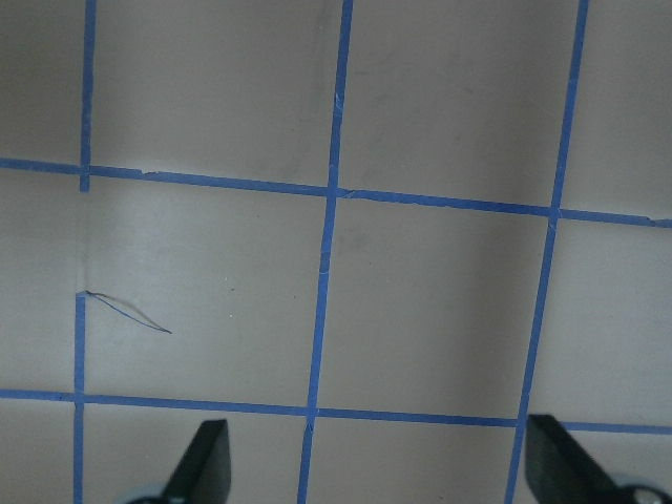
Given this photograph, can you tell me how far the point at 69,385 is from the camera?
1.688 feet

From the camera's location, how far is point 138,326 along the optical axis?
51.0cm

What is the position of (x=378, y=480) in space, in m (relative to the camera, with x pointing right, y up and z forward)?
(0.046, -0.259, 0.553)

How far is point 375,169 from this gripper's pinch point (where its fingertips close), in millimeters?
370

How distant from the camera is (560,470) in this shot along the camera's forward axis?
0.12 m

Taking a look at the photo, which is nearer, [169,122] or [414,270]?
[169,122]

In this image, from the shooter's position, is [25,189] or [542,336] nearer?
[25,189]

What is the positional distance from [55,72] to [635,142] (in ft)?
1.94

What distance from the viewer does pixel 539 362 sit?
54.5cm

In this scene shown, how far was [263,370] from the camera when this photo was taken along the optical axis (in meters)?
0.53

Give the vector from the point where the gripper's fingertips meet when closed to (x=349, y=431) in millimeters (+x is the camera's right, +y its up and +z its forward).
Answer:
(0, -141, 382)

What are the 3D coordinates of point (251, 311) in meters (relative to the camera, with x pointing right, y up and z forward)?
(-0.091, -0.062, 0.515)

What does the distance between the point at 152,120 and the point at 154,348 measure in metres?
0.23

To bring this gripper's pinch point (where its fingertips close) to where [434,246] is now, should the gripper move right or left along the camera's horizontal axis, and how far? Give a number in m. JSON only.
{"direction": "right", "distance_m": 0.090}

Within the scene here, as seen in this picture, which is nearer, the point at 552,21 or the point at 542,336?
the point at 552,21

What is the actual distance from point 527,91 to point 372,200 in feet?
0.63

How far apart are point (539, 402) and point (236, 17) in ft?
1.70

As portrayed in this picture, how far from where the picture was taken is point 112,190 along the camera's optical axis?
0.49 m

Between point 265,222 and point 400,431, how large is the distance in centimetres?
27.6

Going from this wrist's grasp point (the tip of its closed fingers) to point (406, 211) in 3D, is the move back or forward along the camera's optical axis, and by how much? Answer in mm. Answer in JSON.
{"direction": "forward", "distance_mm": 349}

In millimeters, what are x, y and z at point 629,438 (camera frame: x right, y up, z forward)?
(340, -217, 567)

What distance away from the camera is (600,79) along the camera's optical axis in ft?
1.65

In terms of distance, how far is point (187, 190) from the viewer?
1.614ft

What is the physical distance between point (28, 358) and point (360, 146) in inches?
16.10

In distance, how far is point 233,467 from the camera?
1.771ft
